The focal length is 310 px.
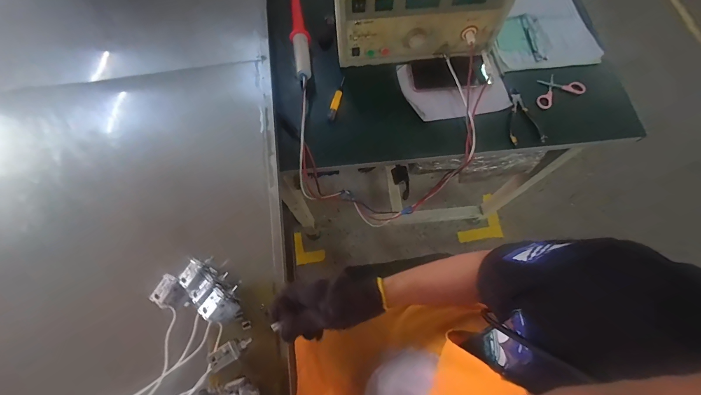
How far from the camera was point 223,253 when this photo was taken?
727 mm

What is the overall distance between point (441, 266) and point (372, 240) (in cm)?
86.9

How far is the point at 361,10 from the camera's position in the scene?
0.54 meters

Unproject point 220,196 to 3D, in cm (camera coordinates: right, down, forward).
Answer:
(-31.0, -0.2, 73.3)

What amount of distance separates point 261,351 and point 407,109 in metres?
0.49

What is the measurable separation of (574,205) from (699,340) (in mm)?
1339

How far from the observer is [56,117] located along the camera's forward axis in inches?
23.20

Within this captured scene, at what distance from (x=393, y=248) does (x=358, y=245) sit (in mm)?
156

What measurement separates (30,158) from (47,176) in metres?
0.07

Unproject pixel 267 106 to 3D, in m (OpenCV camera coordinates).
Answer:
(-0.157, -0.172, 0.580)

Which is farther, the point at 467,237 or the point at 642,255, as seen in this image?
the point at 467,237

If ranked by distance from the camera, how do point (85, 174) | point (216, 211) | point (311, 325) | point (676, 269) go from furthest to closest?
point (216, 211), point (85, 174), point (311, 325), point (676, 269)

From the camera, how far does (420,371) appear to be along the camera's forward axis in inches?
16.08

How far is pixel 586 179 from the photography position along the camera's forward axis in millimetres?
1210

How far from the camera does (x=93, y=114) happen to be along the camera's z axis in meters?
0.58

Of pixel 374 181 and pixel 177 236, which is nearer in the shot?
pixel 177 236

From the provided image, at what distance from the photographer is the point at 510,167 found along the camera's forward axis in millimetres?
739

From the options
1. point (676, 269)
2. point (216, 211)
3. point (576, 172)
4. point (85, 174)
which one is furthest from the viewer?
point (576, 172)

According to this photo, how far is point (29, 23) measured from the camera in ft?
2.38

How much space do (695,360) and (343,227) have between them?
1111mm

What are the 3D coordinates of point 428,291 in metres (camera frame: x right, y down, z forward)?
(0.110, 0.132, 0.433)

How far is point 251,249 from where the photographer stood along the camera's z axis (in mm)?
770

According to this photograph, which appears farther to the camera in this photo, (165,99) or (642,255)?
(165,99)
